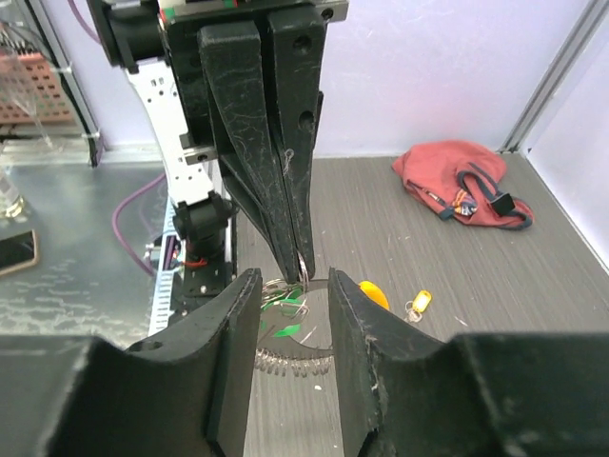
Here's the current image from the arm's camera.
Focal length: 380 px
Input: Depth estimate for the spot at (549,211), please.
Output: 31.4 inches
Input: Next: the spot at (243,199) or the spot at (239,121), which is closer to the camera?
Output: The spot at (239,121)
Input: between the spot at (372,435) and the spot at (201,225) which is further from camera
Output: The spot at (201,225)
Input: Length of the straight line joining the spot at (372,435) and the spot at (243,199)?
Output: 6.4 inches
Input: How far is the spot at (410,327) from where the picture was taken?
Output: 3.4 inches
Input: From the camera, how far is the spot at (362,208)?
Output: 30.5 inches
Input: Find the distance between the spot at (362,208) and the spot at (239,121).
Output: 25.0 inches
